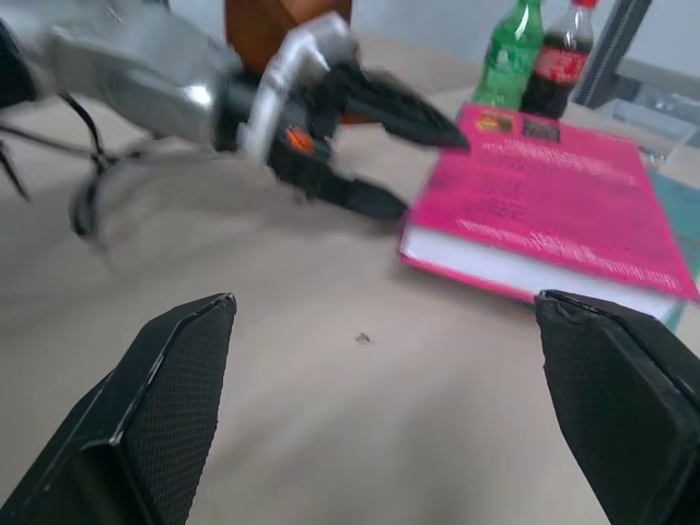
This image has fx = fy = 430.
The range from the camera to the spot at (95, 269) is 0.259 metres.
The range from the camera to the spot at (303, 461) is 0.181 metres.
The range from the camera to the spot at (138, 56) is 0.223 metres.
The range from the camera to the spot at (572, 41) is 0.469 metres.
